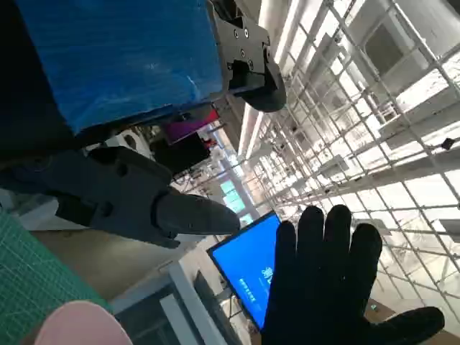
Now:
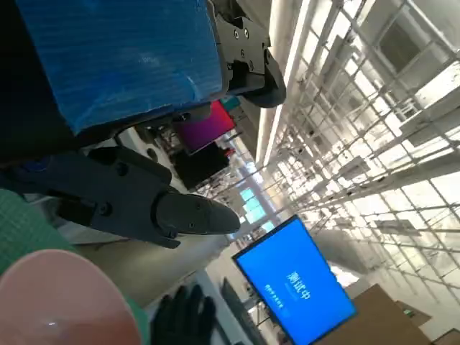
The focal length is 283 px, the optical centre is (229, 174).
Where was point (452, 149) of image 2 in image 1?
[426, 154]
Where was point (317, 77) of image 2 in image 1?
[303, 75]
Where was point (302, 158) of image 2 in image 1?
[284, 154]
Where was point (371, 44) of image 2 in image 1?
[358, 46]
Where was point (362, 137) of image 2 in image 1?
[343, 137]
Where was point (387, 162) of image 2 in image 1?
[365, 163]
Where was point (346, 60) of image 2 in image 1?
[332, 59]
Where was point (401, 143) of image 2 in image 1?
[379, 145]
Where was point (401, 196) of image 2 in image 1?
[376, 196]
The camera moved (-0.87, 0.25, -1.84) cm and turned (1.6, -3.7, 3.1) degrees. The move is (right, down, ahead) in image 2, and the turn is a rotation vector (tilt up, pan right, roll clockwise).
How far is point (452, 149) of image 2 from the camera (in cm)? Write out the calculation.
In image 1: (426, 154)
Lens distortion: small
Without the rotation = (426, 154) rotated by (-1.6, 3.7, -3.1) degrees = (453, 150)
Disparity in x = 453 - 452 = 1 px, too small to triangulate
Estimated depth ≈ 274.1 cm
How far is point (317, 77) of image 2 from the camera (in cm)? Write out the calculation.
In image 1: (303, 75)
Lens distortion: small
Without the rotation = (303, 75) rotated by (-1.6, 3.7, -3.1) degrees = (317, 78)
Disparity in y = 78 - 77 = 1 px, too small to triangulate
Estimated depth ≈ 423.8 cm
